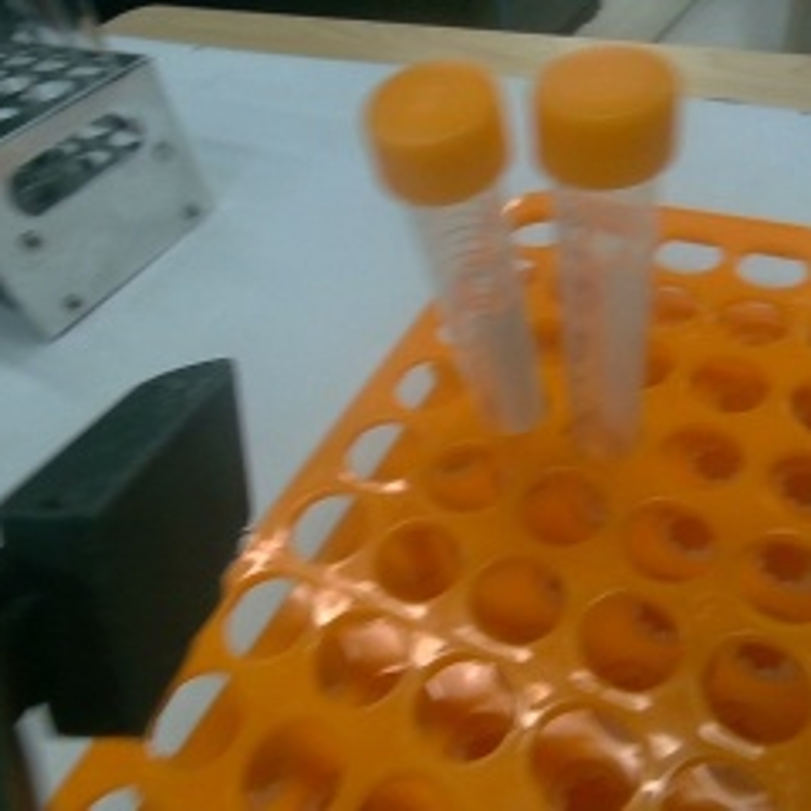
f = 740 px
Query: Which appears later when sweeping across the photo from left to right, the orange-capped tube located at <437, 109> or the orange cap located at <606, 99>?
Result: the orange cap
Query: If a wiper moved rightward across the whole photo, which would it pass later, the orange cap located at <606, 99> or the orange-capped tube?
Result: the orange cap
